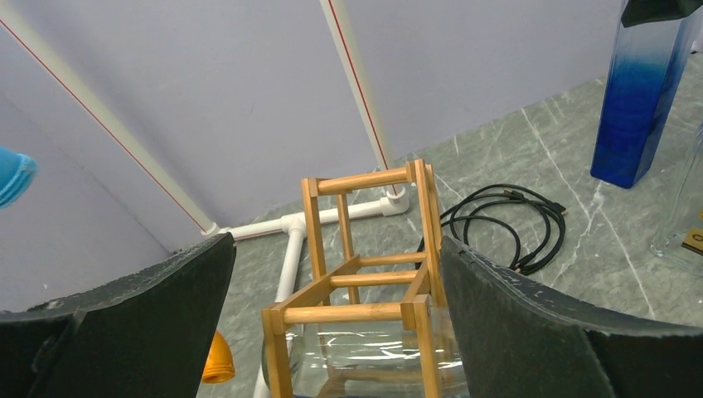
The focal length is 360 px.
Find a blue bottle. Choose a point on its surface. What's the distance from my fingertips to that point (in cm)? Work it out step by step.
Where the fingertips would meet: at (335, 243), depth ≈ 14.9 cm
Blue bottle: at (652, 45), depth ≈ 39.3 cm
Forward = object depth − fingertip depth = 39.3 − 14.9 = 24.4 cm
Right of the fingertips ≈ 34.1 cm
Down from the fingertips ≈ -19.0 cm
Straight-line distance = √(forward² + right² + down²) = √(24.4² + 34.1² + (-19.0)²) = 46.0 cm
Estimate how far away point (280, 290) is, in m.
0.57
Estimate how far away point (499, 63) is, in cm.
66.8
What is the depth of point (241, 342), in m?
0.56
